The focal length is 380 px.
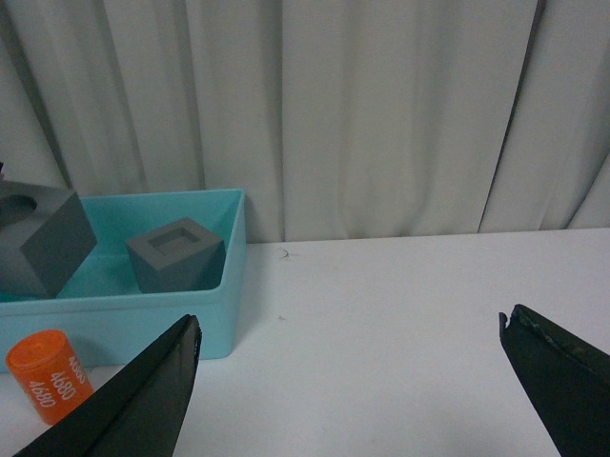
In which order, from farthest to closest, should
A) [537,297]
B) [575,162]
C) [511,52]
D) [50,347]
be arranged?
[575,162] > [537,297] > [511,52] > [50,347]

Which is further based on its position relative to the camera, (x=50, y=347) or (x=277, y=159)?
(x=277, y=159)

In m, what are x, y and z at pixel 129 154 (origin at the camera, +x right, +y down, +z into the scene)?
(-0.252, -0.112, 0.538)

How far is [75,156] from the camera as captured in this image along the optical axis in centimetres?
53.6

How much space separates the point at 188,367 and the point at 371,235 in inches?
21.82

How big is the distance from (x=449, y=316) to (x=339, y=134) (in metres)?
0.275

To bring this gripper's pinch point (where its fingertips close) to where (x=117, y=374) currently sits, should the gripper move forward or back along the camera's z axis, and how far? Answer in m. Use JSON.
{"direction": "back", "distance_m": 0.025}

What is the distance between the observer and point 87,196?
57.3 cm

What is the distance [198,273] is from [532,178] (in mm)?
499

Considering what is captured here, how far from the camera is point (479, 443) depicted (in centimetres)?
33.4

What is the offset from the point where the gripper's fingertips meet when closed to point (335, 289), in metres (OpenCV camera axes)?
(0.032, 0.055, 0.417)

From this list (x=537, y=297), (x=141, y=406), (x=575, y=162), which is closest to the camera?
(x=141, y=406)

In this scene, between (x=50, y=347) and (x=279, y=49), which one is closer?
(x=50, y=347)

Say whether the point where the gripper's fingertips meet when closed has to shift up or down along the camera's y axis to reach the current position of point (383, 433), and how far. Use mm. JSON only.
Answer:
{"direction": "down", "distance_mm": 161}

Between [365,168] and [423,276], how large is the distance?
0.176 metres

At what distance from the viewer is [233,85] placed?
0.479 meters

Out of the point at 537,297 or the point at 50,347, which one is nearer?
the point at 50,347

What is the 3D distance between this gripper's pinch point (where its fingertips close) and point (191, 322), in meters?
0.037

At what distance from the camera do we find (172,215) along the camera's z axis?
569mm

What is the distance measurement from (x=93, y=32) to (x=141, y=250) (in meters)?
0.267

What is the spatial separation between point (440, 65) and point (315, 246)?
311mm

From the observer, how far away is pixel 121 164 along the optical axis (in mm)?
540

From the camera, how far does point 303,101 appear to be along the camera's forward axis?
0.482m

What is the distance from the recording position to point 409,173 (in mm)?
563

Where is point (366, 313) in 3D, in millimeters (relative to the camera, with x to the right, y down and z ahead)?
(76, 102, 478)

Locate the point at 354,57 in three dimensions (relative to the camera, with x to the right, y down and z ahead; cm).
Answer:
(5.9, -21.7, 46.6)

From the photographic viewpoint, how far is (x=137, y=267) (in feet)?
1.548
